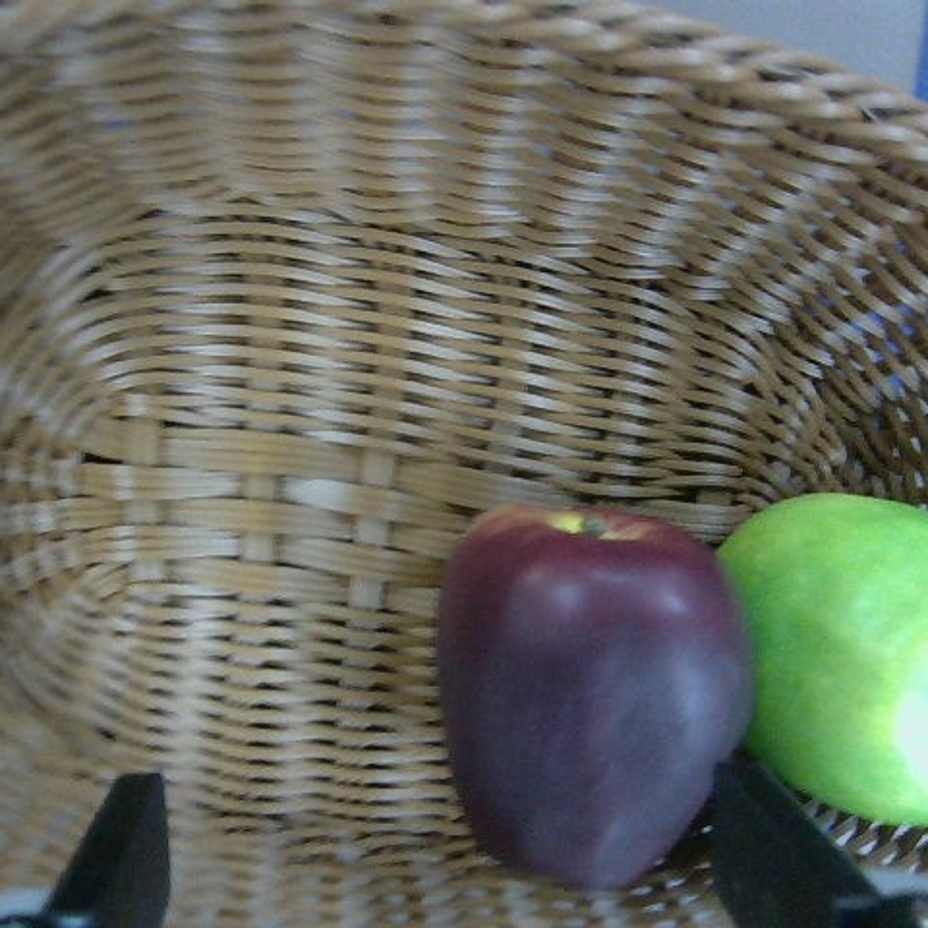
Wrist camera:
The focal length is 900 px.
**From the camera's view, to which side is the gripper displaced from the lime green apple at pixel [859, 588], right or left?**
left

**If the dark maroon apple at pixel [598, 671] is nudged a bit to the right in the camera view, does the horizontal gap between it and the lime green apple at pixel [859, 588] shrink?**
yes

